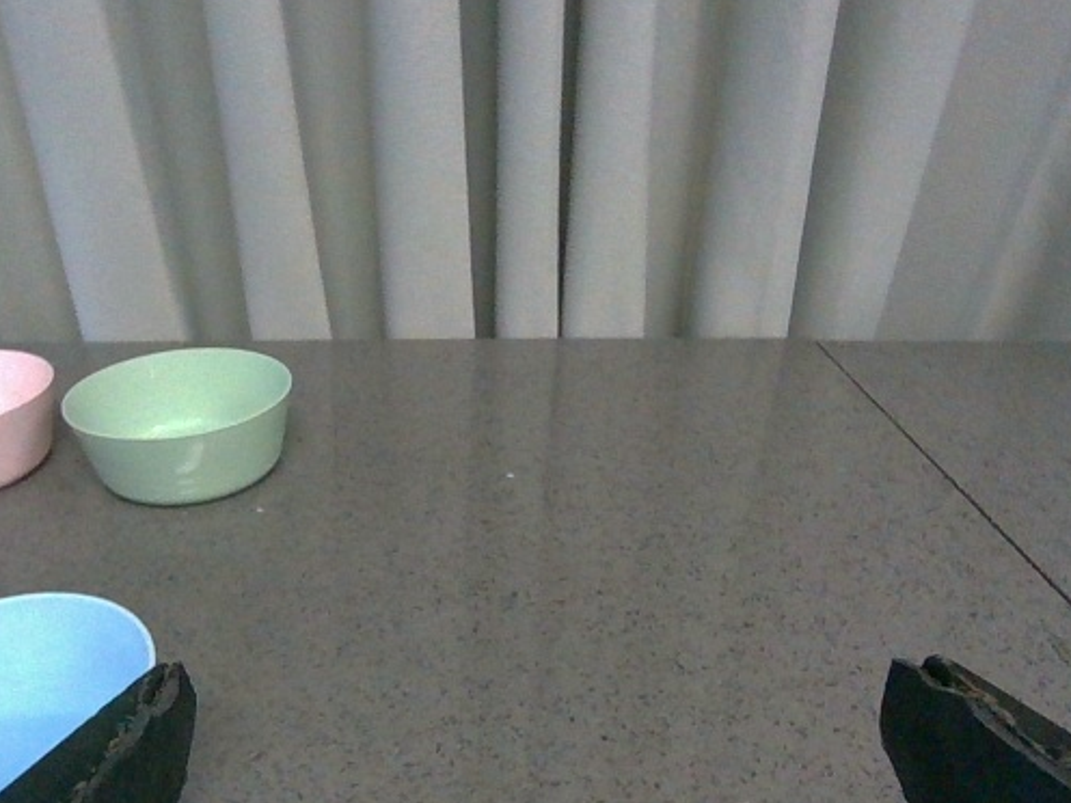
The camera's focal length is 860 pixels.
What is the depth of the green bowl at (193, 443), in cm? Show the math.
Real span ≈ 11.0 cm
Opposite edges: (70, 426), (283, 426)
Span in the image = 283 - 70 = 213 px
Depth = focal length × real span / span in the image = 860 × 11.0 / 213 = 44.4 cm
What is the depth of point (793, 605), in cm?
36.5
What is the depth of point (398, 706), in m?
0.315
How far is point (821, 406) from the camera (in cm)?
54.0
